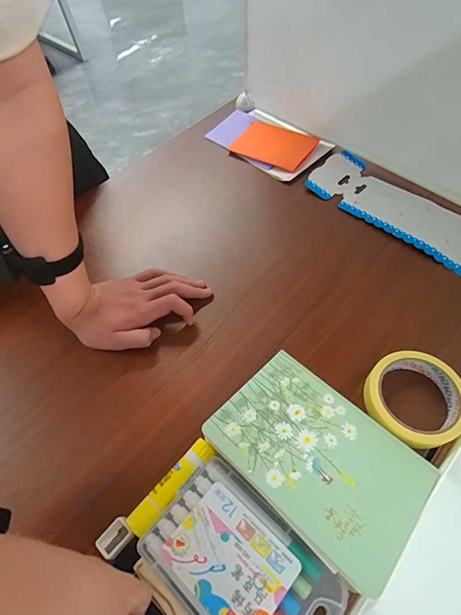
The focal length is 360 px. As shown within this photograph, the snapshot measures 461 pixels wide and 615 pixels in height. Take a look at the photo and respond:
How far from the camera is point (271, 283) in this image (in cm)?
48.5

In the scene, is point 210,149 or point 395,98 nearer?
point 395,98

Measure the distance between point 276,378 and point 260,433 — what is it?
0.064 meters

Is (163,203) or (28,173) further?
(163,203)

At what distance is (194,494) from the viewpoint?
338mm

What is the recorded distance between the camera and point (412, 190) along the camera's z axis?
0.551 metres

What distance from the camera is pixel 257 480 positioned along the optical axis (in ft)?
1.042

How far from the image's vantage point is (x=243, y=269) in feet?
1.631

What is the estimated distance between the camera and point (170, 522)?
0.327 meters

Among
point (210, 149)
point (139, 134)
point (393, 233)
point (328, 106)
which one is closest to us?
point (393, 233)

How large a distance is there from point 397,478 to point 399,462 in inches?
0.62

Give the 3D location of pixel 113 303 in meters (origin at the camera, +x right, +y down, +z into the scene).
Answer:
(-0.141, -0.004, 0.436)

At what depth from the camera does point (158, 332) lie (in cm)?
44.5

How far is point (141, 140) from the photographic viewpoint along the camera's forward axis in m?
1.932

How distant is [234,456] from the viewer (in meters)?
0.330

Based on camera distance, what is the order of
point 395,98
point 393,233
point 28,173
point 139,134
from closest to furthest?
point 28,173, point 395,98, point 393,233, point 139,134

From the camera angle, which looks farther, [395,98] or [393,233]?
[393,233]

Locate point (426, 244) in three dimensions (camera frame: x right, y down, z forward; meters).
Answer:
(0.265, -0.085, 0.488)

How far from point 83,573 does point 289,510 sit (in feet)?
0.525

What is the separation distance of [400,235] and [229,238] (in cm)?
23.9

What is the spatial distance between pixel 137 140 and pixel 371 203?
1.726 meters

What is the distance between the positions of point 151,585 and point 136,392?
0.178m

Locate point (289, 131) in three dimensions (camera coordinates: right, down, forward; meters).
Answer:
(0.103, -0.310, 0.637)
